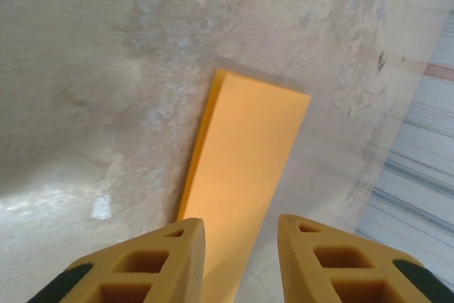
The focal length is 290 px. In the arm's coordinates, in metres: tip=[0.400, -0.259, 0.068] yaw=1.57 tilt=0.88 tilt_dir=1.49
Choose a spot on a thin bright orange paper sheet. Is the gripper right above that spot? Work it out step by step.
Thin bright orange paper sheet: at (251, 116)
Going straight down, the gripper lands at: (149, 166)
Error right in the image ≈ 0.063 m
Error up in the image ≈ 0.000 m
Image right, in the arm's axes = (cos(yaw), sin(yaw)) = (cos(1.57), sin(1.57)) = (0.001, 1.000)
Image up, in the arm's axes = (-sin(yaw), cos(yaw)) = (-1.000, 0.001)
Move = error right * image right + error up * image up = 0.063 * (0.001, 1.000) + 0.000 * (-1.000, 0.001) = (0.000, 0.063) m
Target = tip + move = (0.400, -0.259) + (0.000, 0.063) = (0.400, -0.196) m
Distance to move = sqrt(0.000^2 + 0.063^2) = 0.063 m
Lined up (within 0.02 m)? 0.063 >= 0.02, so no
